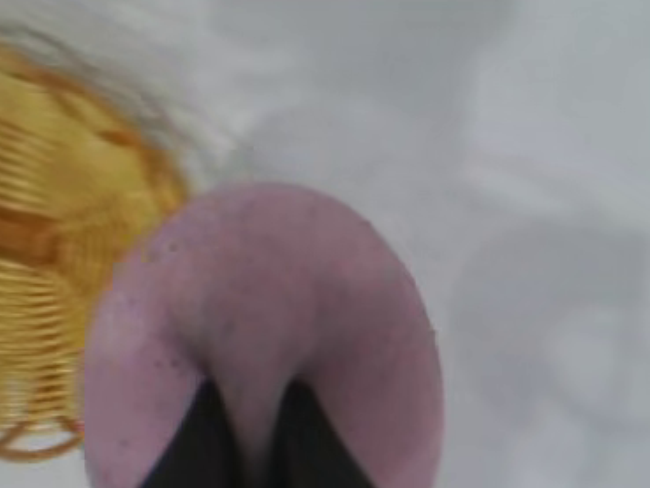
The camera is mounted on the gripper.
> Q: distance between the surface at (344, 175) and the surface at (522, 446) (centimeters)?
10.0 cm
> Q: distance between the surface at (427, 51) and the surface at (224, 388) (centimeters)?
18.0 cm
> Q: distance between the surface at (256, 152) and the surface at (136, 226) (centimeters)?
4.4 cm
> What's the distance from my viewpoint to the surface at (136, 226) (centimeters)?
26.0 cm
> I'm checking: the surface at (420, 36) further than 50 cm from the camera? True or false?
False
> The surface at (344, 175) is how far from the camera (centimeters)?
27.7 cm
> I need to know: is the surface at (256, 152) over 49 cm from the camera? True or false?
False
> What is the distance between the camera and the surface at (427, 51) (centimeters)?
27.0 cm
